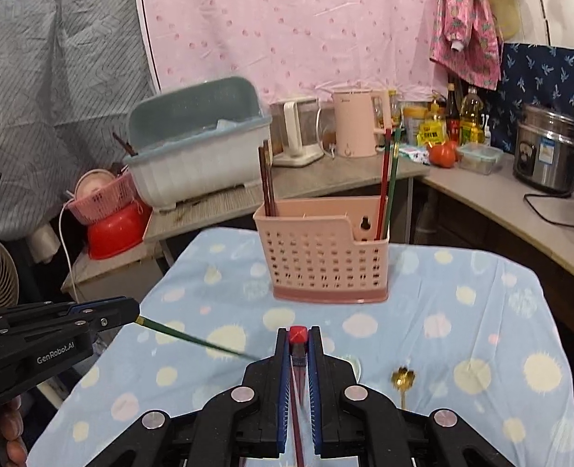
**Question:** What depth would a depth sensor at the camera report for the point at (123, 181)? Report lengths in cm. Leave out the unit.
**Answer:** 77.0

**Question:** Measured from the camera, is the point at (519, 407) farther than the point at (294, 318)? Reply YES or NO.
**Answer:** NO.

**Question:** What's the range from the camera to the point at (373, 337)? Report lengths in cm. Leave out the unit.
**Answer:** 35.6

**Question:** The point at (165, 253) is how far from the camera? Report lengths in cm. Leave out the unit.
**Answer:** 71.8

